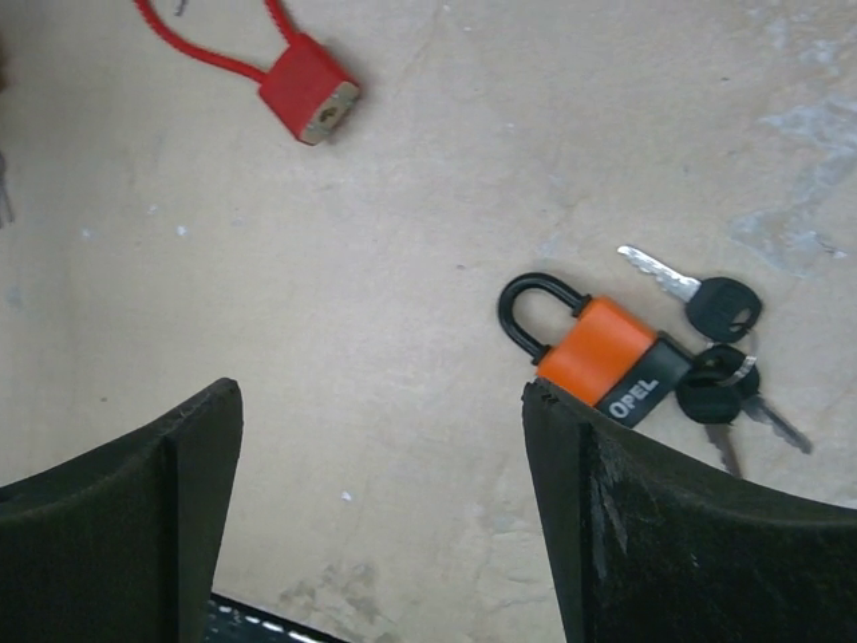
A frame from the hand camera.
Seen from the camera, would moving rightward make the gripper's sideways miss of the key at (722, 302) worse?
No.
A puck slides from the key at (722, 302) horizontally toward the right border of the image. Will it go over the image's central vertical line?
No.
